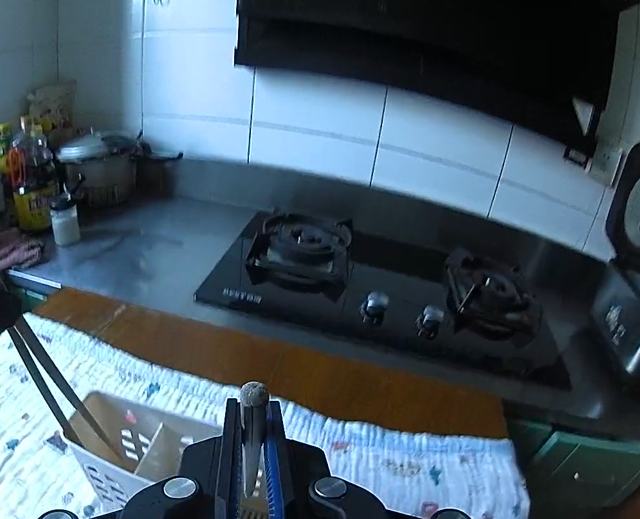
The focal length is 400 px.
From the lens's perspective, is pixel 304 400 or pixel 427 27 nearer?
pixel 304 400

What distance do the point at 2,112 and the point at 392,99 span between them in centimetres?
102.5

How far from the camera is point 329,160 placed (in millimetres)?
1002

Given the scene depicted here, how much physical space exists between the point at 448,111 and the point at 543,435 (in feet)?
2.409

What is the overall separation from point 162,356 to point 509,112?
34.67 inches

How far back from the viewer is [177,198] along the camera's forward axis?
1.045 metres

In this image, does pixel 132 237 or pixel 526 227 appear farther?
pixel 526 227

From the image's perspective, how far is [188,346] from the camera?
0.544 m

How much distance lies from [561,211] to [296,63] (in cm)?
77.6

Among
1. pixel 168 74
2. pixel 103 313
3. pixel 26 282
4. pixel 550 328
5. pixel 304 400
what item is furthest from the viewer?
pixel 168 74

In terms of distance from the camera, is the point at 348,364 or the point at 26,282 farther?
the point at 26,282

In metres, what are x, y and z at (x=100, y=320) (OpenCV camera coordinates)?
(-0.344, 0.090, 0.551)

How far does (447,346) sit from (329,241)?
323 millimetres

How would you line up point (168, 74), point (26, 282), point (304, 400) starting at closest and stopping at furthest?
point (304, 400)
point (26, 282)
point (168, 74)

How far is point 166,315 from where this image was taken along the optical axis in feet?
1.966

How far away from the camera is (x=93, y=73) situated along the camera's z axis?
0.948 metres

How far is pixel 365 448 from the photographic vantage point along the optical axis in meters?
0.435

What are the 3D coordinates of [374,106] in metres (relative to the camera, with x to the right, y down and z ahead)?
(0.144, -0.375, 0.921)

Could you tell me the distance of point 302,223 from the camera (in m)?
0.892

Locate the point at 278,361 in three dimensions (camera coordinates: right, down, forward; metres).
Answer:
(-0.058, 0.148, 0.557)

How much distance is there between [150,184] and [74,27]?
1.906 feet

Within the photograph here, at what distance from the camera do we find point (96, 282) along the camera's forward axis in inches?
25.86

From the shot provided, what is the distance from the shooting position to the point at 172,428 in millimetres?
280
